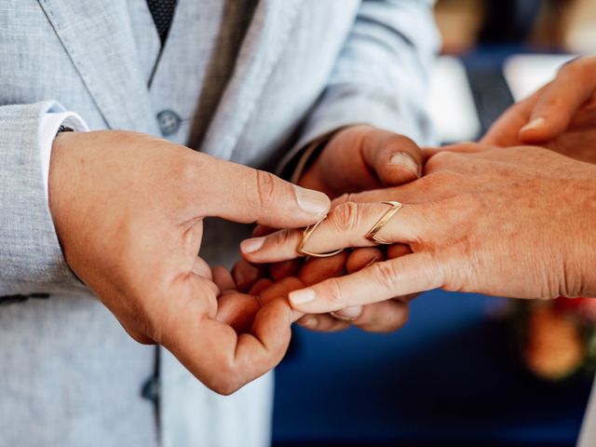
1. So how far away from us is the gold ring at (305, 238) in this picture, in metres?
Around 0.459 m.
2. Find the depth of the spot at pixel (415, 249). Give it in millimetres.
Estimated at 458 mm.
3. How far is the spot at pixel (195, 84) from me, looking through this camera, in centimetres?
Maybe 49.5 cm.
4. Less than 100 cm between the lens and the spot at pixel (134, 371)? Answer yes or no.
Yes.
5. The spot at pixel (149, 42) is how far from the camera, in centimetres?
Its depth is about 47.3 cm.
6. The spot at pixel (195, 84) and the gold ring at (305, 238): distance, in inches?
4.5 in or so.
